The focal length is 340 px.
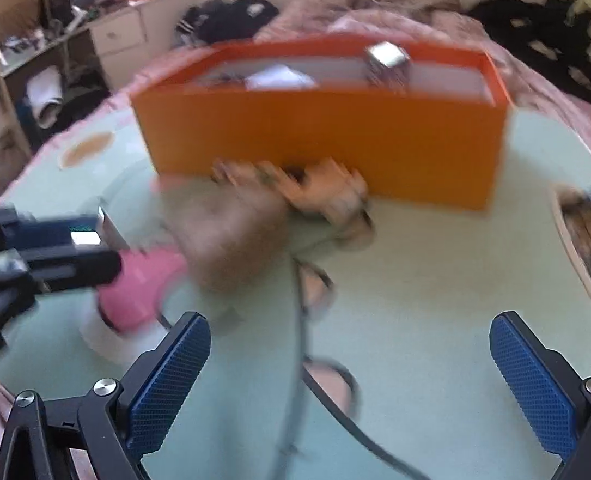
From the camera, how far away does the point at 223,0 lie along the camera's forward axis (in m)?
1.187

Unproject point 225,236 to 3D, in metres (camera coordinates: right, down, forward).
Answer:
(-0.032, -0.002, 0.153)

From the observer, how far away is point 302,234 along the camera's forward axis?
0.198 meters

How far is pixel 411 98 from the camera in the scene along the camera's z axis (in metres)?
0.148

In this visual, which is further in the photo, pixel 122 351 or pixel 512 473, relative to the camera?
pixel 122 351

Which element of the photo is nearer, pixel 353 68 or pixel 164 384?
pixel 164 384

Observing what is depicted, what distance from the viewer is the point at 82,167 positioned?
305mm

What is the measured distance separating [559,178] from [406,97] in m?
0.168

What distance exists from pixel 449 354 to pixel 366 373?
0.127 ft

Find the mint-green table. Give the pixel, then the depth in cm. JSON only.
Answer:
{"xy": [458, 311], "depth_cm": 14.7}

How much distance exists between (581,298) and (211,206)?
20.9cm

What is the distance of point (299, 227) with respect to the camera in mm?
202

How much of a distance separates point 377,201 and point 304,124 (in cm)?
6.9

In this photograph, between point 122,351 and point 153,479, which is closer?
point 153,479

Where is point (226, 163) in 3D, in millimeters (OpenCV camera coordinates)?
(-47, -50, 217)

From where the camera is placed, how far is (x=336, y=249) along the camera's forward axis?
0.187m

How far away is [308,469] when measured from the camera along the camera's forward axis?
0.109 meters

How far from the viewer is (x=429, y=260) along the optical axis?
0.172 m
